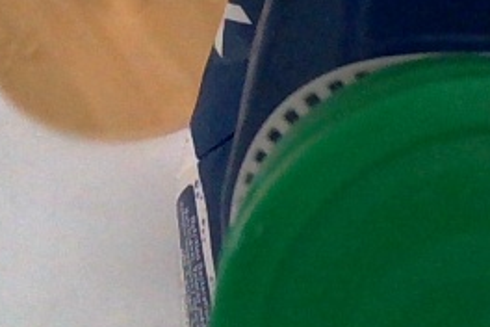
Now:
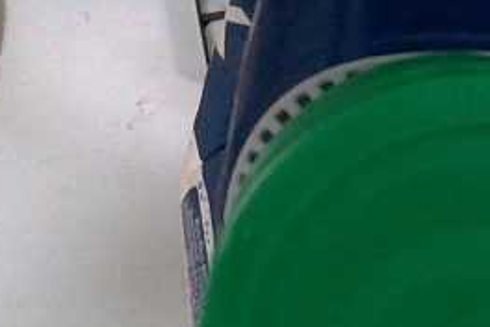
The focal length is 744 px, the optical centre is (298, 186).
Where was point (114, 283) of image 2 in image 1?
hidden
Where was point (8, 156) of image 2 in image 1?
hidden
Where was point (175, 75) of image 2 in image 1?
hidden
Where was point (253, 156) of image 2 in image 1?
on the gripper
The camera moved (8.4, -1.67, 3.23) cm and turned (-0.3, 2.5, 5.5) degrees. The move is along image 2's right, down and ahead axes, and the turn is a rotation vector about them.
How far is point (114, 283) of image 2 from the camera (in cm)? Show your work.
Match in image 1: hidden, so can't triangulate
Depth by eye ≈ 25.0 cm
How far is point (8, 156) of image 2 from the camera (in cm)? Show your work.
Match in image 1: hidden, so can't triangulate
Depth by eye ≈ 26.8 cm
